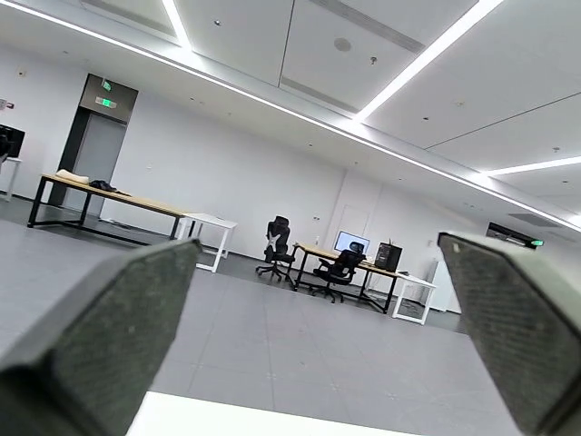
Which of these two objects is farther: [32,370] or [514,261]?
[514,261]

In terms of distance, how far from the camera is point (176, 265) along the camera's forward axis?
0.247ft

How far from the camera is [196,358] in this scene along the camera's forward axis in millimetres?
1700

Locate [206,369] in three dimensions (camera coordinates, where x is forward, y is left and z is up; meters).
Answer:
(1.631, 0.584, -0.814)

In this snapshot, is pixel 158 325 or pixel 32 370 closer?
pixel 32 370

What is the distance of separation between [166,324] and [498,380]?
85mm

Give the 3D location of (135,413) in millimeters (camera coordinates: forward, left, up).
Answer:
(63, 39, -42)

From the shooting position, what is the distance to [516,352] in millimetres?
61

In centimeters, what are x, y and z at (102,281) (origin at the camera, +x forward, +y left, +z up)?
(5.6, 4.1, -1.0)

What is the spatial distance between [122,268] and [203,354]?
1.98m

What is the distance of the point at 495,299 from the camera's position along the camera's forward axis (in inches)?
2.63

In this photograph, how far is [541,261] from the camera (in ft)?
0.20

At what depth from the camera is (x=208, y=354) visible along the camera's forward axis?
1780 mm

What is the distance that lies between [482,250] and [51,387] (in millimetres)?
93

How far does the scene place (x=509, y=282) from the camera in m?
0.06

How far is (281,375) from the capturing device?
5.898 ft

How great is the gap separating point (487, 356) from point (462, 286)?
0.062ft

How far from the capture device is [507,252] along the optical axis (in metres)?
0.06

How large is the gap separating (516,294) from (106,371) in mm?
87

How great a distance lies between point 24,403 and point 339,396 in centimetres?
202.7
